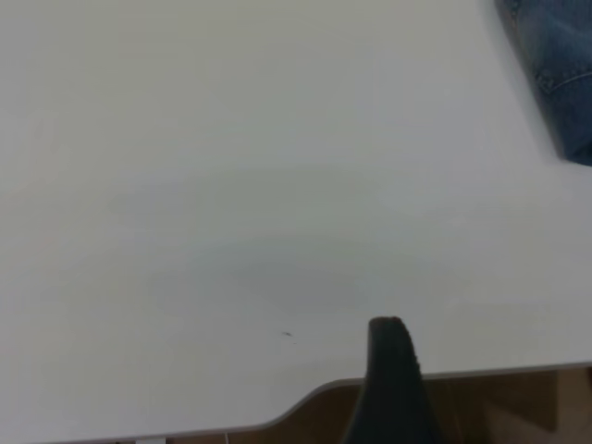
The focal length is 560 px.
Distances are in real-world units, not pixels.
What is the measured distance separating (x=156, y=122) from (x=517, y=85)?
0.322m

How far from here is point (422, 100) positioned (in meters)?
0.507

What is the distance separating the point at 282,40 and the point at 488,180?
0.236 m

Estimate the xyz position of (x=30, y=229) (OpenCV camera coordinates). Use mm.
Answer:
(-206, 1, 434)

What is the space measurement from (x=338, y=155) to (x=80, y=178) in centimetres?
21.0

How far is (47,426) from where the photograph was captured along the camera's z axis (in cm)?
35.9

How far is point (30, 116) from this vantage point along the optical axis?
1.610ft

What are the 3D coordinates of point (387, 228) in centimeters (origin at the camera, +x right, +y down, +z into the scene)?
(6.5, 0.0, 43.4)

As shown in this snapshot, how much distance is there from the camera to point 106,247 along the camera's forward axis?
1.400 feet

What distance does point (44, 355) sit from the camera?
0.384m

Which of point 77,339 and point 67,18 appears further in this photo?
point 67,18

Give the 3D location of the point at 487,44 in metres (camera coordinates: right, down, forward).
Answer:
(0.175, -0.174, 0.539)

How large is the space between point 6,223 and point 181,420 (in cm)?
21.0

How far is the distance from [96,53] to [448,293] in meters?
0.383

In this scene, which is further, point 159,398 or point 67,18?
point 67,18

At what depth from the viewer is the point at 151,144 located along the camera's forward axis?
47.7 centimetres

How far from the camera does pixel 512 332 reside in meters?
0.388

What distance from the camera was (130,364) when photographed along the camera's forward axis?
37.9 centimetres

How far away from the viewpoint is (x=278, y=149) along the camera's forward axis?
0.476 m

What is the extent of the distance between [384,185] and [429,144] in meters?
0.060
